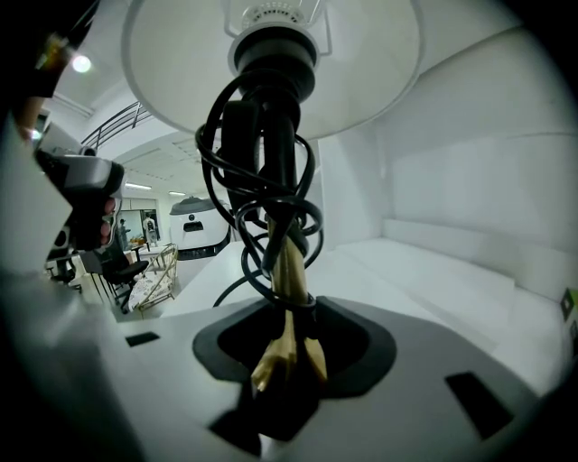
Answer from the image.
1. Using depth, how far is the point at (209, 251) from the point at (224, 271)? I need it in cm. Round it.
88 cm
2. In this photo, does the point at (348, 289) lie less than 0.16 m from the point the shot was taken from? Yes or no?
No
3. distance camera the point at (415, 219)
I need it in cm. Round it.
32 cm
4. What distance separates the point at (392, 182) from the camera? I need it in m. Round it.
0.38 m
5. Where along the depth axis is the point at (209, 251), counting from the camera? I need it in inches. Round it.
41 in
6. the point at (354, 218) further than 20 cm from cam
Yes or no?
Yes
